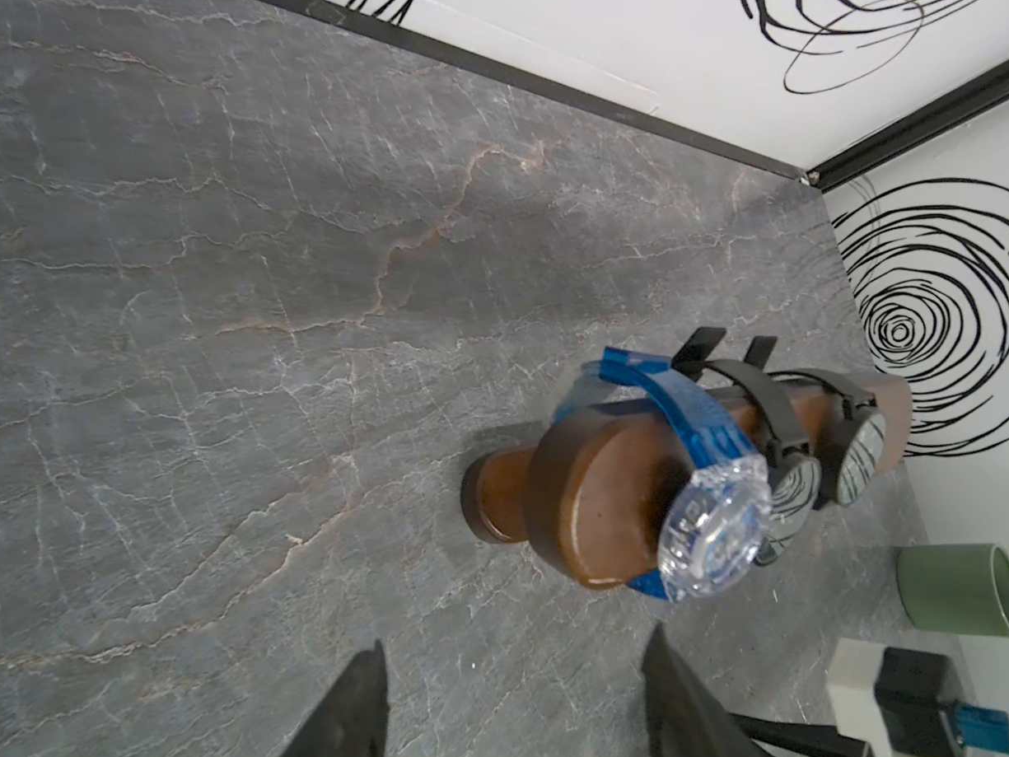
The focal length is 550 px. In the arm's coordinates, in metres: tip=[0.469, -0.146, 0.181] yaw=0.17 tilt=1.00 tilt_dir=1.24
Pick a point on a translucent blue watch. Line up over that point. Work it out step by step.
Translucent blue watch: at (712, 533)
Going straight down, the gripper lands at: (260, 622)
Offset right in the image ≈ 0.072 m
Offset up in the image ≈ 0.025 m
Image right, in the arm's axes = (cos(yaw), sin(yaw)) = (cos(0.17), sin(0.17)) = (0.986, 0.169)
Image up, in the arm's axes = (-sin(yaw), cos(yaw)) = (-0.169, 0.986)
Move = offset right · image right + offset up · image up = 0.072 · (0.986, 0.169) + 0.025 · (-0.169, 0.986) = (0.067, 0.037) m
Target = tip + move = (0.469, -0.146) + (0.067, 0.037) = (0.536, -0.109) m
Length of the move = √(0.067² + 0.037²) = 0.077 m
Lined up already (within 0.02 m)? 0.077 ≥ 0.02, so no
